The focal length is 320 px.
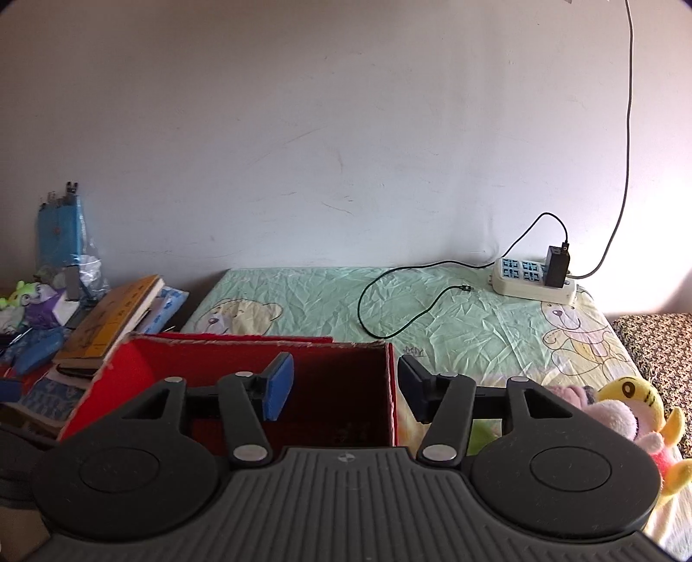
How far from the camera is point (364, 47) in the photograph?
0.455 metres

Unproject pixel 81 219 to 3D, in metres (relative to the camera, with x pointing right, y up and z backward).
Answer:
(-0.708, 0.162, -0.628)

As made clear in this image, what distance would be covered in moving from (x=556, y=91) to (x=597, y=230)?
0.330 m

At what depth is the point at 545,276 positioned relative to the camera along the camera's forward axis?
51.1 centimetres

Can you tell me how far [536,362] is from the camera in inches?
15.88

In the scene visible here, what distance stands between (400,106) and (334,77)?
0.424ft

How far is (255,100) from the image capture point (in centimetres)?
51.7

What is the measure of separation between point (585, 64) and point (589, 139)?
0.164 m

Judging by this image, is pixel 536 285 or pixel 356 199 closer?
pixel 536 285

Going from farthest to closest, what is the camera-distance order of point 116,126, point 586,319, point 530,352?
point 116,126
point 586,319
point 530,352

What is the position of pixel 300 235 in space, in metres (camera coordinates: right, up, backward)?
(-0.097, 0.092, -0.652)

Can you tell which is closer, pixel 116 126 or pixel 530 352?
pixel 530 352

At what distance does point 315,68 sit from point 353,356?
488 mm

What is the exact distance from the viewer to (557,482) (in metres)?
0.041

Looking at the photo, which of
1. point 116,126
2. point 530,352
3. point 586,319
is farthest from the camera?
point 116,126

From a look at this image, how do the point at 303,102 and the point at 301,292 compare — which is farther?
the point at 301,292

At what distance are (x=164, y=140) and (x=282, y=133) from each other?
0.271 metres

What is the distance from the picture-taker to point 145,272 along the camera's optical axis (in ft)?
2.410

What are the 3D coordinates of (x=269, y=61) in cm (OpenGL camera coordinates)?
(-14.4, 39.9, -47.7)

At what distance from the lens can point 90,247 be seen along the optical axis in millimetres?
667

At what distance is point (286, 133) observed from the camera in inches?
21.62

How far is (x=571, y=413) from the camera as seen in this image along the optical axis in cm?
6.1

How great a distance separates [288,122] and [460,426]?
58.9cm
